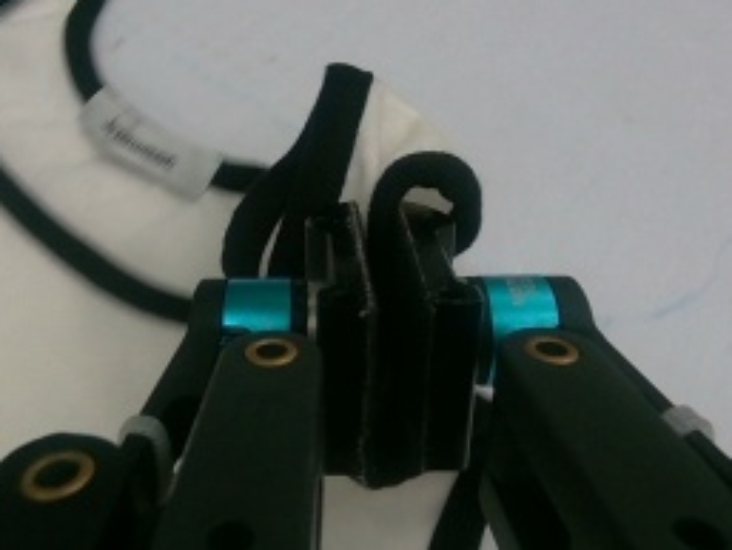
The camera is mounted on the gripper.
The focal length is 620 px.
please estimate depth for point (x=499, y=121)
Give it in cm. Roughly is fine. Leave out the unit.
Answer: 20
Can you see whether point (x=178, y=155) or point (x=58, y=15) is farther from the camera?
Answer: point (x=58, y=15)
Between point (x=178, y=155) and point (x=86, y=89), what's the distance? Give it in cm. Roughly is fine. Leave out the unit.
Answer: 5
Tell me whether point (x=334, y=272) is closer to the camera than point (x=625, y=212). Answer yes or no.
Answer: Yes
